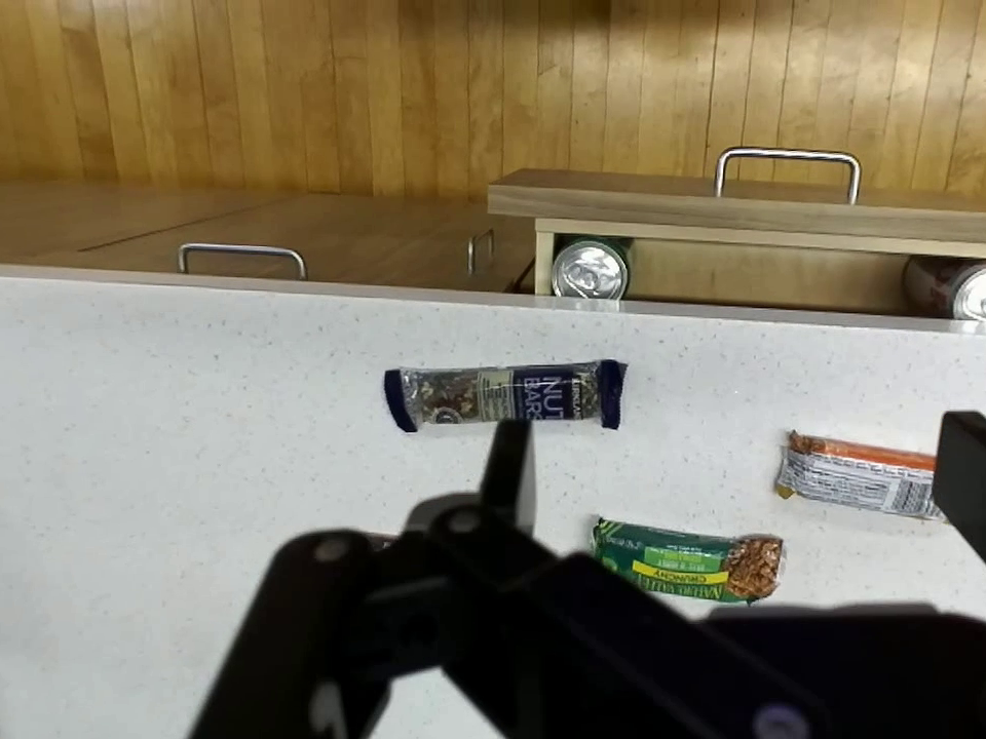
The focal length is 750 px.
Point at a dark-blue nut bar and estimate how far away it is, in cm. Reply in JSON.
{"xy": [504, 396], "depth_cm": 49.2}
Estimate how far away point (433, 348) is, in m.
0.50
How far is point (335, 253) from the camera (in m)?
0.77
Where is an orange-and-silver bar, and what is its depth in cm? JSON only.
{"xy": [859, 477], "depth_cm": 48.7}
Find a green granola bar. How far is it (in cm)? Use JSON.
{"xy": [690, 558], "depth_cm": 51.6}
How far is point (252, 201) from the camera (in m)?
1.15
